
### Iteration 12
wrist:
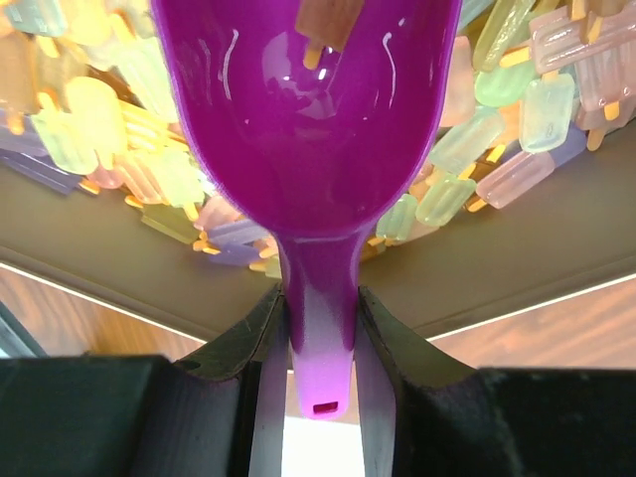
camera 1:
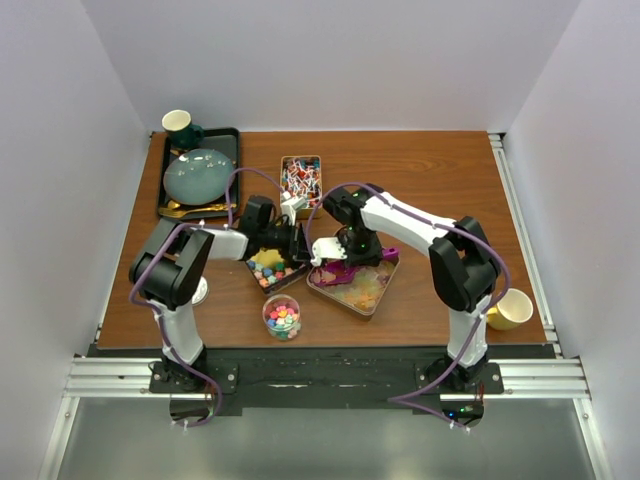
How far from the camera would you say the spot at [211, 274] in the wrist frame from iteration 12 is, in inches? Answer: 7.2
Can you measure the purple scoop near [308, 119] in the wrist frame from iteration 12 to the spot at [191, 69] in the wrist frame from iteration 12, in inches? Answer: 1.2

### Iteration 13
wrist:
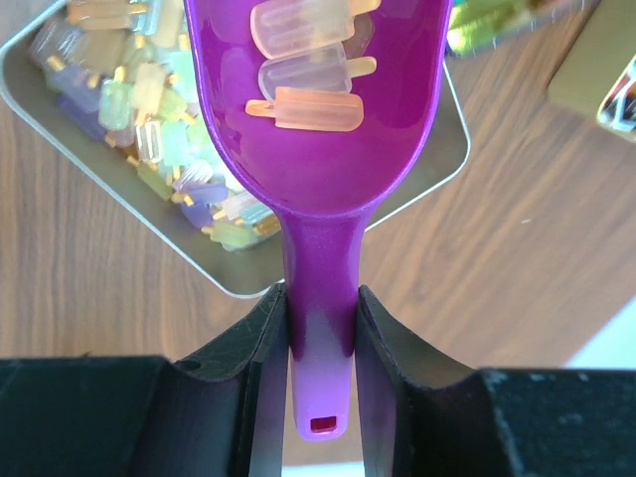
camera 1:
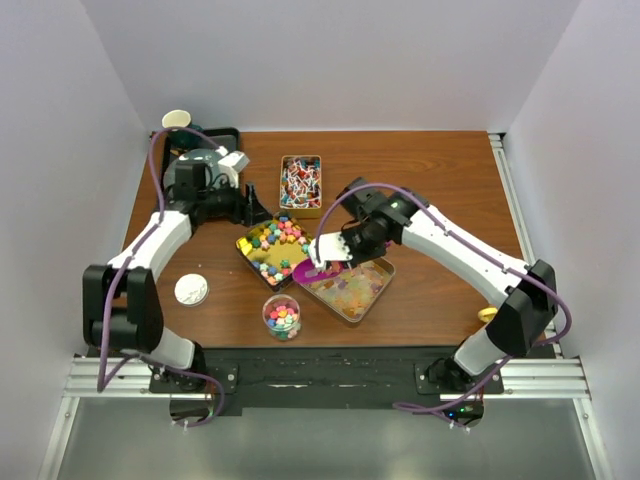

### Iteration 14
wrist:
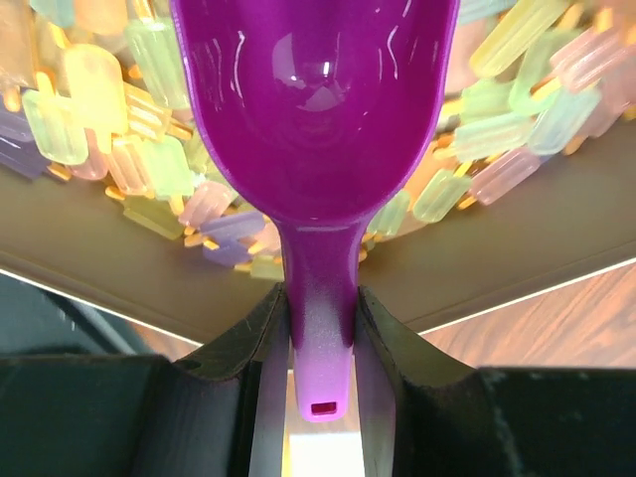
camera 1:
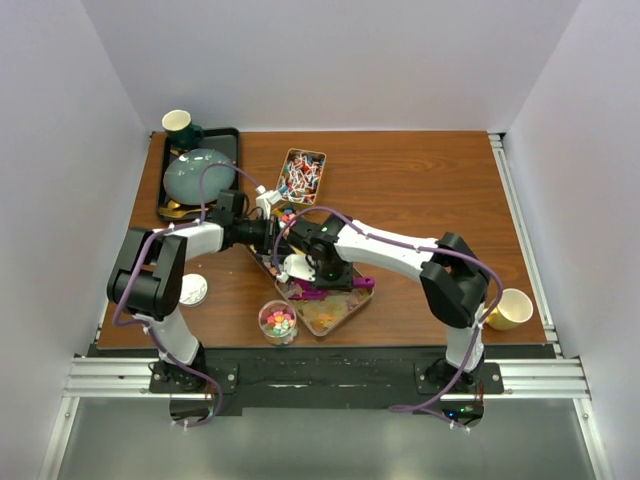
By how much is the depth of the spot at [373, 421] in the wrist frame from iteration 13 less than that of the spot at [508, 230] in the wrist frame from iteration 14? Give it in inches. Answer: 2.9
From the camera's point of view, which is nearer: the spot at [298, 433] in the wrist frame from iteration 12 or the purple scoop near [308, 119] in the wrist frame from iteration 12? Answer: purple scoop near [308, 119] in the wrist frame from iteration 12
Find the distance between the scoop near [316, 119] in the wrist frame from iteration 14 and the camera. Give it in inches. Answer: 3.9
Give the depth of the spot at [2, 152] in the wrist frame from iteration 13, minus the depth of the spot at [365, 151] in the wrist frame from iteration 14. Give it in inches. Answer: 5.2
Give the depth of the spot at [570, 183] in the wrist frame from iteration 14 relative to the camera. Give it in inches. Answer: 5.8
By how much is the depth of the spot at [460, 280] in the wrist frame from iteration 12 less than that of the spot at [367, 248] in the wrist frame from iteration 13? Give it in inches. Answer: 7.4
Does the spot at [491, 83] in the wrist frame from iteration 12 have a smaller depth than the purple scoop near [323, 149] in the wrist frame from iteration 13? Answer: Nope
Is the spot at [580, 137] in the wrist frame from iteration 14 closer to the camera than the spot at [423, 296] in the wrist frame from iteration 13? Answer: Yep
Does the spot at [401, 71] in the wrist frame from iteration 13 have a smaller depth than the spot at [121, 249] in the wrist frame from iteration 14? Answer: Yep
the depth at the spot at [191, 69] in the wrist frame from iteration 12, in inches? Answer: 3.2
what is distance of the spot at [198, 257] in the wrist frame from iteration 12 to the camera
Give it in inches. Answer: 7.2
